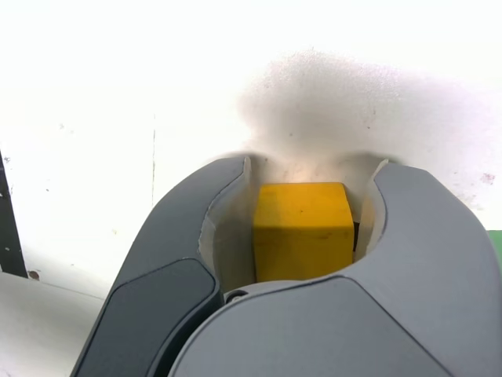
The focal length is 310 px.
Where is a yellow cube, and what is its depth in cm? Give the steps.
Position in the image: (303, 225)
Endpoints: (254, 233), (353, 228)
Size in the image = √((353 − 254)² + (233 − 228)²) = 99 px
Physical size ≈ 3.9 cm
Depth = focal length × physical size ÷ size in the image = 310 × 3.9 ÷ 99 = 12.2 cm
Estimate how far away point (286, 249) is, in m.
0.124
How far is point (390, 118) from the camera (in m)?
0.134
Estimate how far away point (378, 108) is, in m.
0.132
